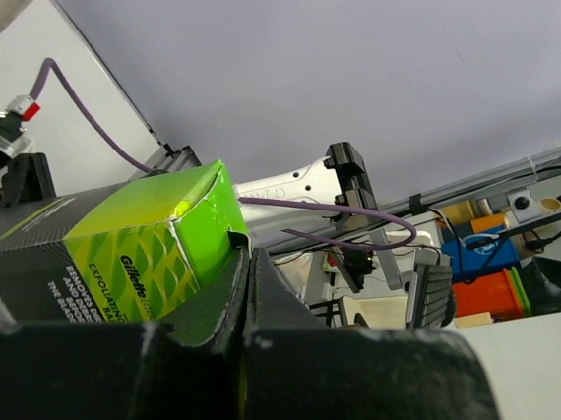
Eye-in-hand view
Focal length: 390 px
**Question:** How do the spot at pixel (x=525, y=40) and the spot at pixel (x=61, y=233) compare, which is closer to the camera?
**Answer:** The spot at pixel (x=61, y=233) is the nearer one.

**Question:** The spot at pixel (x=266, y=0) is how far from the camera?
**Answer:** About 645 mm.

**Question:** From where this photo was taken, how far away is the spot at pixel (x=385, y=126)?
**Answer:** Depth: 735 mm.

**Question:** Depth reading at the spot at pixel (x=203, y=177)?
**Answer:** Looks like 142 mm.

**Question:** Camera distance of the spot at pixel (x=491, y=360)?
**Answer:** Somewhere near 2151 mm.

